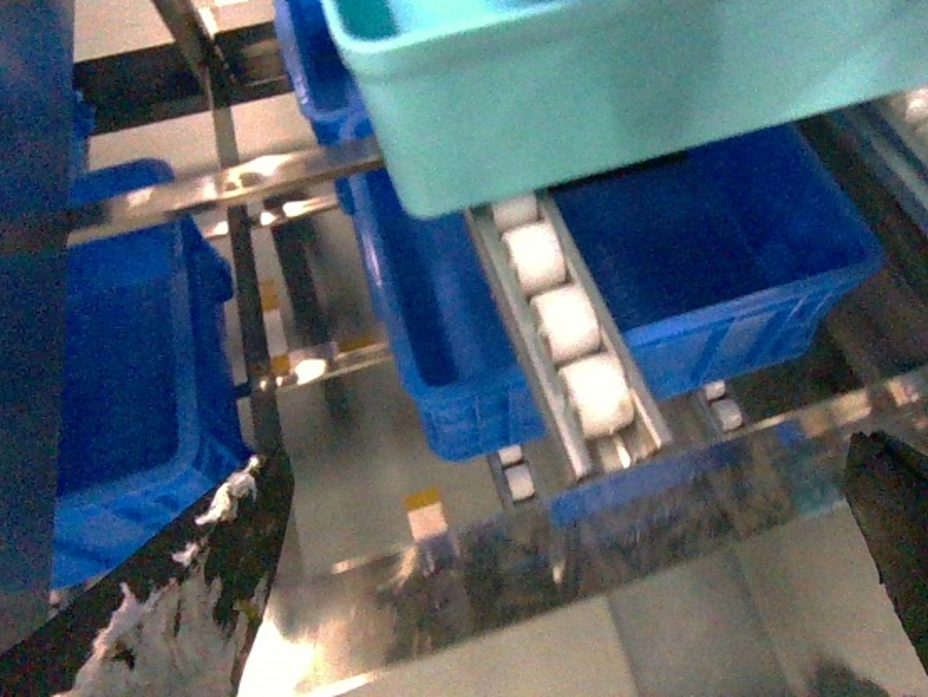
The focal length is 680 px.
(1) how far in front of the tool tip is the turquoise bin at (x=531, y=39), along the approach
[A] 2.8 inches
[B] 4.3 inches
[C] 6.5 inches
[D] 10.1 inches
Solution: [C]
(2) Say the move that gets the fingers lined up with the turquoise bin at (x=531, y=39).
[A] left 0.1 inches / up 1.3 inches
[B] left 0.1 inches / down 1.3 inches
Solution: [A]
